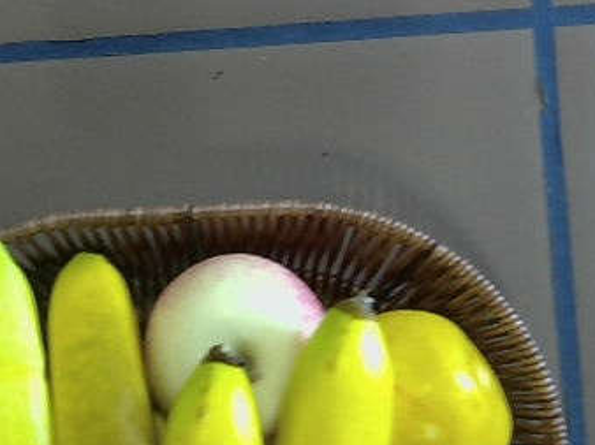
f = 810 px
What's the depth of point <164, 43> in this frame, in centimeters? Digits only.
39.3

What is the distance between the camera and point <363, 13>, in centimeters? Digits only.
39.5

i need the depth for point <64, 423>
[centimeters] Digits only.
31.4

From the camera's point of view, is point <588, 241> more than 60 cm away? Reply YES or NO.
NO

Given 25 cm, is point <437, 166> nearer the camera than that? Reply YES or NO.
NO

